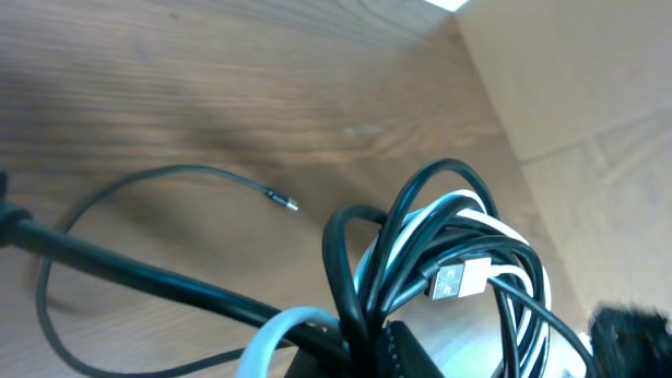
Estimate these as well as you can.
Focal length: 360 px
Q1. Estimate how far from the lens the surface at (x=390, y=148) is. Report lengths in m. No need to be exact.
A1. 0.52 meters

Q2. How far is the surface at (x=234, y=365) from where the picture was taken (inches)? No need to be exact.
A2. 11 inches

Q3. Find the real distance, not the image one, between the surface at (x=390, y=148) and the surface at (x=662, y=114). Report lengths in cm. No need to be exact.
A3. 50 centimeters

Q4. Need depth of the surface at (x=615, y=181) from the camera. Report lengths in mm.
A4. 670 millimeters

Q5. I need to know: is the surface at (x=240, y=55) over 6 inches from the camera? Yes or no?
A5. yes

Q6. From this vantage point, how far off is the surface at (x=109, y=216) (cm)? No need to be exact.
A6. 26 centimeters

